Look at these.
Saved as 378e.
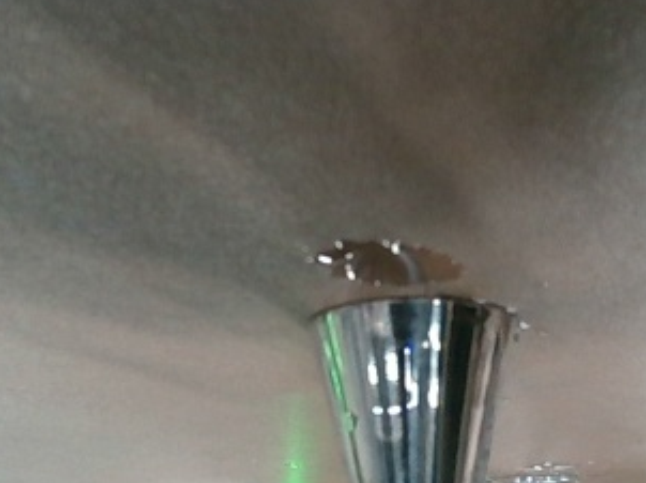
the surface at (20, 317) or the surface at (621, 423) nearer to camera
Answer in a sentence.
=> The surface at (20, 317) is closest.
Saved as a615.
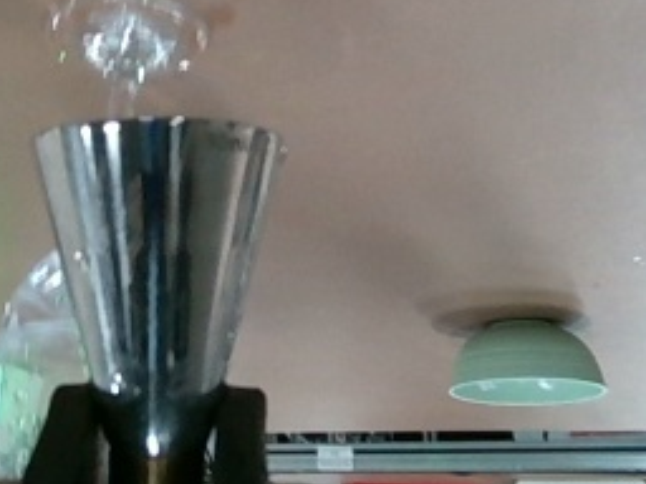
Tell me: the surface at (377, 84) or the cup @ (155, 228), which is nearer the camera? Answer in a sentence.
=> The cup @ (155, 228) is the nearer one.
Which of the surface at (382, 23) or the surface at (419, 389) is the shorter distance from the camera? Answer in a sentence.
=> The closer one is the surface at (382, 23).
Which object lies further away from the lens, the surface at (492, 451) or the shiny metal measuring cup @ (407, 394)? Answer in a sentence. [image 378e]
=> The surface at (492, 451) is the more distant one.
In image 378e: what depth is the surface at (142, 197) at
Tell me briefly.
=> Roughly 103 millimetres from the viewpoint.
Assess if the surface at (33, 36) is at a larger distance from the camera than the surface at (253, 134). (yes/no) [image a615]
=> yes
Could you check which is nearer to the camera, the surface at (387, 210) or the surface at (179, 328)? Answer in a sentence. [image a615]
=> The surface at (179, 328) is closest.
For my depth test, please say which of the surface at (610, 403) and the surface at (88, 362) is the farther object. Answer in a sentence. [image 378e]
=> The surface at (610, 403) is the farther one.
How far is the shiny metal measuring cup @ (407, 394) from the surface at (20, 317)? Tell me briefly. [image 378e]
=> Around 69 millimetres.
